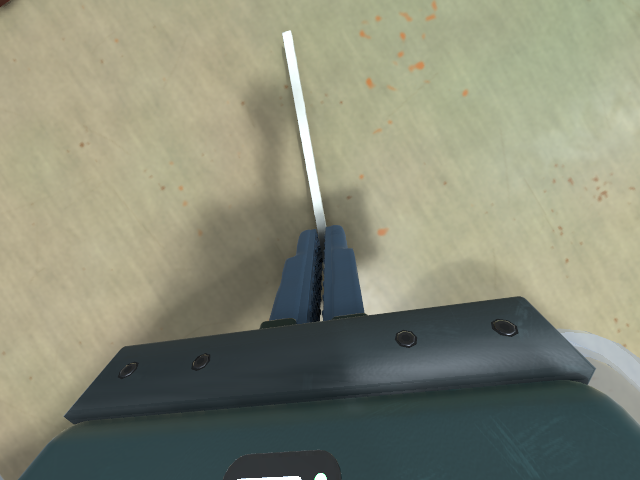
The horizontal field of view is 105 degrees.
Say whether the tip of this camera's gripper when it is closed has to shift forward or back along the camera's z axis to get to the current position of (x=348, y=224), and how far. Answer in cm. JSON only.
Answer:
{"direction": "forward", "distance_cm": 2.9}

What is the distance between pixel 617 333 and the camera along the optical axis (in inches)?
7.32

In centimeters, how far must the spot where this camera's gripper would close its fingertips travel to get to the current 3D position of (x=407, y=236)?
6.9

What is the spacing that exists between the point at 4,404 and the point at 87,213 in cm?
15.9

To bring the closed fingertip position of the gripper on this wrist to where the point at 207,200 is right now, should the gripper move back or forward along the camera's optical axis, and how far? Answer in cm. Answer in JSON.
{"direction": "forward", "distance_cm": 2.8}

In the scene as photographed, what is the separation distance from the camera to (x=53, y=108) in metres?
0.178

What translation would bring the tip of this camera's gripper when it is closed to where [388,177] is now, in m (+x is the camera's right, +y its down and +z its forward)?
(0.047, -0.047, 0.028)

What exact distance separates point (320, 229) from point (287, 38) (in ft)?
0.378

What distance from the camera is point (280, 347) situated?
2.40 inches

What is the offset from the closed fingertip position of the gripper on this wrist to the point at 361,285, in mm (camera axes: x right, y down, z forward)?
(28, 33, 31)

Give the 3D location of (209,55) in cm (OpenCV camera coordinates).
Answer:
(-7.9, -13.2, 17.7)

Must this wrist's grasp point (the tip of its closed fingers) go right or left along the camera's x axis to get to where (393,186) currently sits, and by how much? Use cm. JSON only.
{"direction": "right", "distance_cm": 5.1}

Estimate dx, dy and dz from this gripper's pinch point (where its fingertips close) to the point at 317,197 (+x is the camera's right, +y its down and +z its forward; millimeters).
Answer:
(-4, -27, -1)

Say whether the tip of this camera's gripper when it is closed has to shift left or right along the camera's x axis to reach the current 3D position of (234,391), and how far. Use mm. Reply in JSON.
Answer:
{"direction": "left", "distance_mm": 21}

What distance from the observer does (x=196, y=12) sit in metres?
0.176

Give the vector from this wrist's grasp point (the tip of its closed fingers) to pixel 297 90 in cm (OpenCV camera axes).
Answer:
(-1.6, -9.1, -0.4)

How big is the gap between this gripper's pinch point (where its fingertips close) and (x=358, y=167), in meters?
0.066

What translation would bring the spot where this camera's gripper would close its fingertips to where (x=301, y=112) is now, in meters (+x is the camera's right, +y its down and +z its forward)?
(-0.014, -0.078, -0.004)

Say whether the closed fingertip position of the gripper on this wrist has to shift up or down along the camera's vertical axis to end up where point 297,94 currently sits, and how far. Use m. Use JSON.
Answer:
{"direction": "up", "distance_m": 0.088}
